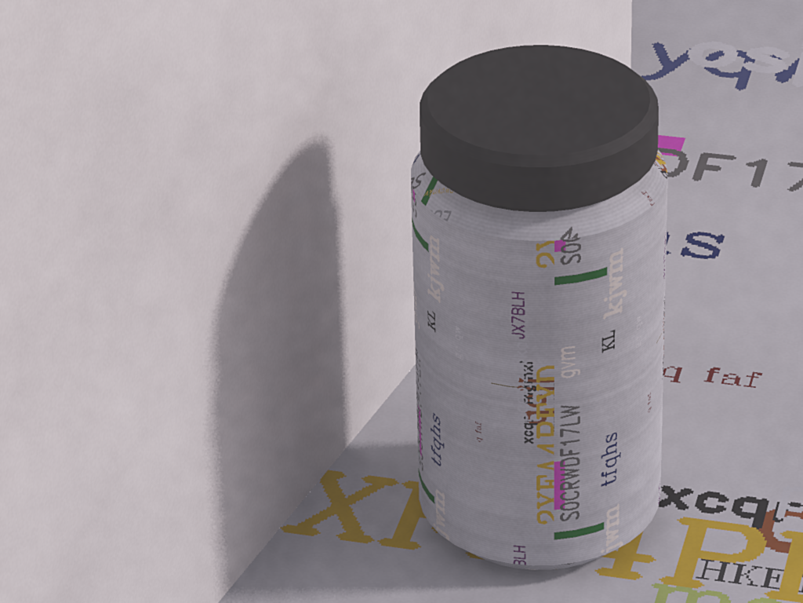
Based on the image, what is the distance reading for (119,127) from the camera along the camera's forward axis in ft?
2.291

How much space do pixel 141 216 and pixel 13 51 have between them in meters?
0.076

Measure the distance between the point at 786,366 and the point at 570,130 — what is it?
6.08 inches

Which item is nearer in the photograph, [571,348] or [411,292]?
[571,348]

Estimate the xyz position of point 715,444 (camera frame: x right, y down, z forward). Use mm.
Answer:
(81, 37, 849)

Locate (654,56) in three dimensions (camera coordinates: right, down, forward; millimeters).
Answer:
(78, -76, 1022)

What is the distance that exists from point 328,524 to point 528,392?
0.262ft

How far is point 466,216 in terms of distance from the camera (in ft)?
2.473

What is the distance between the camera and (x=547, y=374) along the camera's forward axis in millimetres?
768

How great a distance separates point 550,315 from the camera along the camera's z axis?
759 millimetres

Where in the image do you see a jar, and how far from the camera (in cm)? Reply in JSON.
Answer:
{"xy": [539, 305], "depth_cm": 75.8}

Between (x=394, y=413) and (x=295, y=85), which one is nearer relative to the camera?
(x=295, y=85)

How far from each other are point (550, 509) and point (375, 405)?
8.8 cm

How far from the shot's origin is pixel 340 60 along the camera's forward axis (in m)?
0.795

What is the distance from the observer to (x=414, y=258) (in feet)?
2.561

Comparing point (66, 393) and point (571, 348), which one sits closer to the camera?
point (66, 393)

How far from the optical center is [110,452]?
729 mm

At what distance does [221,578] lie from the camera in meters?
0.798
